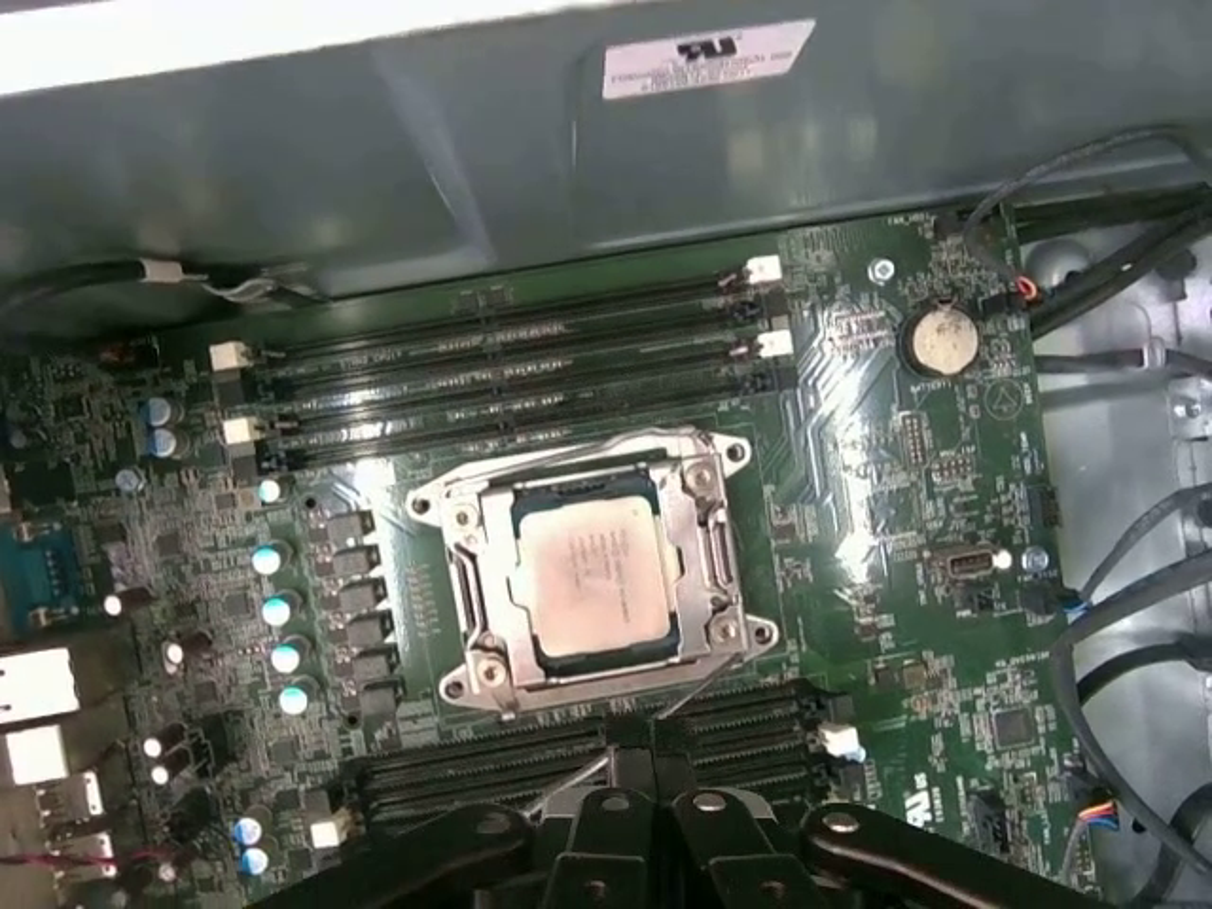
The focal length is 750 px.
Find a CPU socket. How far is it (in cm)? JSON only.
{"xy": [591, 553], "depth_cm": 21.8}
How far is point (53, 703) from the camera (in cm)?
19.2
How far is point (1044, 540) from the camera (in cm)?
23.2
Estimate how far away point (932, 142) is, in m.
0.171
